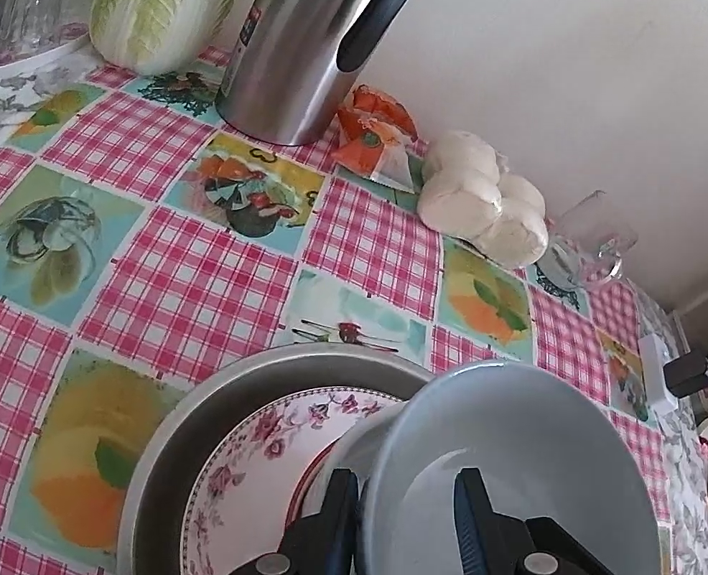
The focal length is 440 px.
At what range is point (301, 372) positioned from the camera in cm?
22.0

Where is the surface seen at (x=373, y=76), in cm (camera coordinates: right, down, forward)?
(1.8, -28.6, 54.5)

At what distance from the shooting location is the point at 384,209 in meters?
0.428

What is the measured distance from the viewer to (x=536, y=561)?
0.067 metres

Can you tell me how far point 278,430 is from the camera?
0.688ft

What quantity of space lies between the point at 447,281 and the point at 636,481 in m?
0.292

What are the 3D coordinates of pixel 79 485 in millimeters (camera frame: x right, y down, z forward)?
(-152, 96, 186)

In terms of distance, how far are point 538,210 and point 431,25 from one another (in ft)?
0.901

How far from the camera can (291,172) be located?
0.405 m

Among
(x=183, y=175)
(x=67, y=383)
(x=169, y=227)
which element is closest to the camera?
(x=67, y=383)

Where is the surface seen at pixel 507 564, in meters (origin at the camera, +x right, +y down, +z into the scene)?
(0.030, 0.054, 0.071)

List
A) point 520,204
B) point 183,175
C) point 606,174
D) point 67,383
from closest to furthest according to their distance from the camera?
point 67,383 → point 183,175 → point 520,204 → point 606,174

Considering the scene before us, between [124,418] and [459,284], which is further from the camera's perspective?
[459,284]

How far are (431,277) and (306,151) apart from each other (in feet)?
0.595

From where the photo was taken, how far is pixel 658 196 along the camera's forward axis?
58.0 cm

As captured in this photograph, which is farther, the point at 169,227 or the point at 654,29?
the point at 654,29

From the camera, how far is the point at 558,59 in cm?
47.8

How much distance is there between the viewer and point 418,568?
4.32 inches

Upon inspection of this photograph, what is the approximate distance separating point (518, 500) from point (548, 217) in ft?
1.992

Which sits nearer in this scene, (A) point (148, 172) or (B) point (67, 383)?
(B) point (67, 383)

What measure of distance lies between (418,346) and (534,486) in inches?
8.44

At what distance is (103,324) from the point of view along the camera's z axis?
0.803 feet

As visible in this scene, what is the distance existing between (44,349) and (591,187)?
0.698 m
